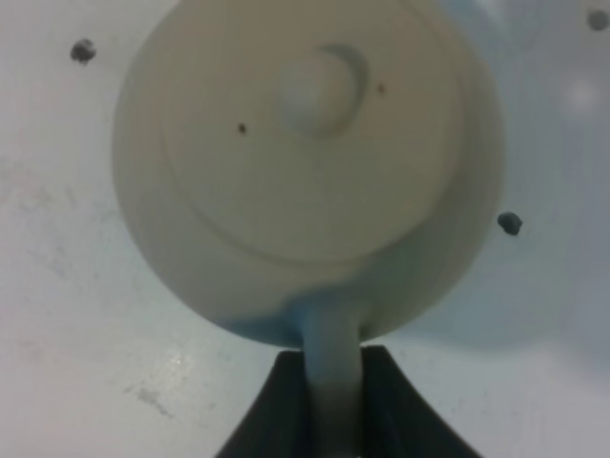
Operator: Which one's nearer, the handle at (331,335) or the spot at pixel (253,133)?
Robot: handle at (331,335)
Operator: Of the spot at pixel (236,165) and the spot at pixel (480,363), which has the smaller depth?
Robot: spot at pixel (236,165)
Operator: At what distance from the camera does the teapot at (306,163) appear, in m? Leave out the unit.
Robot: 0.178
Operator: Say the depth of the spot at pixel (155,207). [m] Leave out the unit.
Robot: 0.178
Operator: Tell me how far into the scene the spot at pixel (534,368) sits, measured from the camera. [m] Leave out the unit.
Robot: 0.203
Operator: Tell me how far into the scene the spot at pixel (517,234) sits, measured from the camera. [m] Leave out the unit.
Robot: 0.198
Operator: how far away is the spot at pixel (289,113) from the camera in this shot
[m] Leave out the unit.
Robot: 0.177
